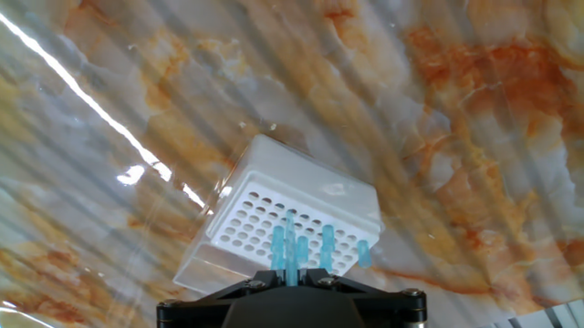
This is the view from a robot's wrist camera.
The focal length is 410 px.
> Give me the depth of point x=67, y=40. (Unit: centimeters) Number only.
28.9
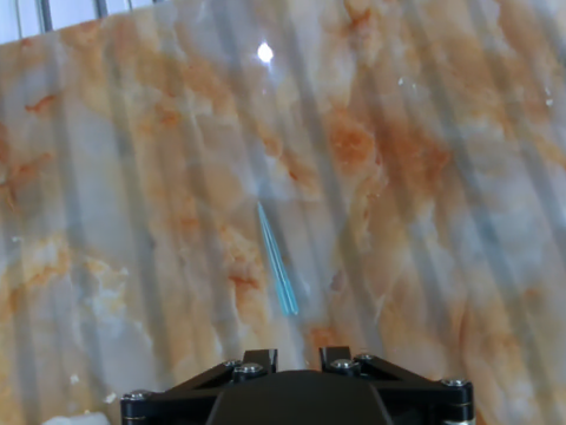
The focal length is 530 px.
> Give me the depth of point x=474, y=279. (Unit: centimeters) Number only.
30.2
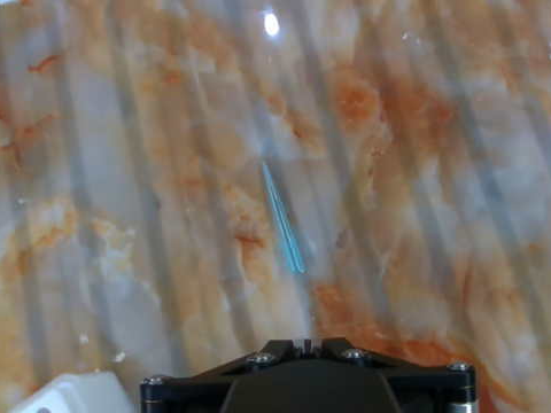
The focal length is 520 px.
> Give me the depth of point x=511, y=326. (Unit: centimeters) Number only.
28.0
